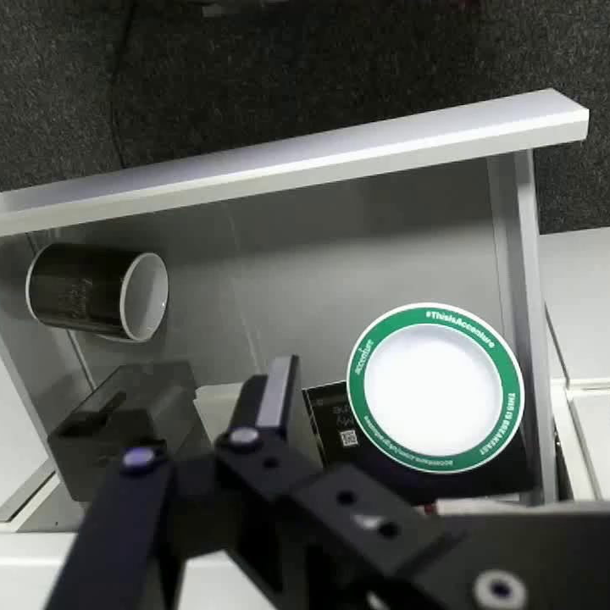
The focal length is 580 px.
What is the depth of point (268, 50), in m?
1.07
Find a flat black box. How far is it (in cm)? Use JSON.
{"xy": [351, 423], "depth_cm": 61.8}
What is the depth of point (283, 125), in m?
1.13
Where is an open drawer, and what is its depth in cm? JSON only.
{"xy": [357, 237], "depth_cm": 54.9}
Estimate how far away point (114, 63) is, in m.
1.13
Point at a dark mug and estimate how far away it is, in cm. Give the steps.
Location: (95, 291)
Opposite edges: (90, 333), (104, 246)
Size in the image = √((104 - 90)² + (333 - 246)²) = 88 px
Physical size ≈ 8.3 cm
Depth = focal length × physical size / size in the image = 580 × 8.3 / 88 = 54.7 cm
